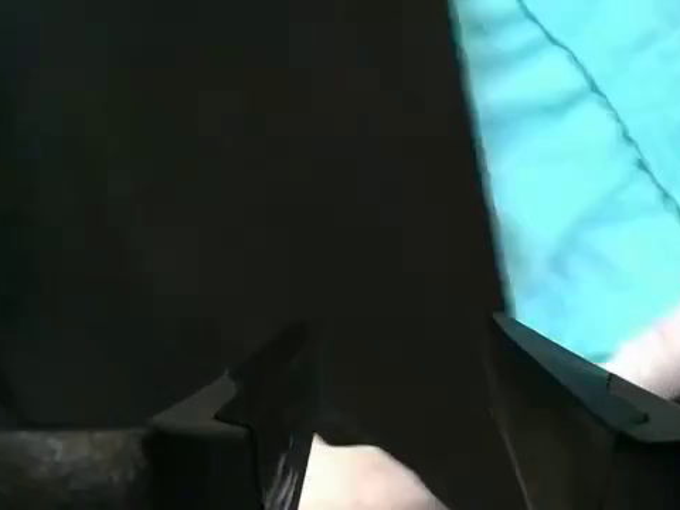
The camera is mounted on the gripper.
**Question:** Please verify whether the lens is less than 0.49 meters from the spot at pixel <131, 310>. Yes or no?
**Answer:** yes

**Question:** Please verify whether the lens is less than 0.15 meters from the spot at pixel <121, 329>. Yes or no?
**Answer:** no

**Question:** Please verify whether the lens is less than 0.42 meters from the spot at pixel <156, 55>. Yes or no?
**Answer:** yes

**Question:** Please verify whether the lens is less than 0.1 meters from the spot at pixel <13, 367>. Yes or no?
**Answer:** no

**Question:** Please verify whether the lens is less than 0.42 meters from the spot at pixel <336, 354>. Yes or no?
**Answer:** yes

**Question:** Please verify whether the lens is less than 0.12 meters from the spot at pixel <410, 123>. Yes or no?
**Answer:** no

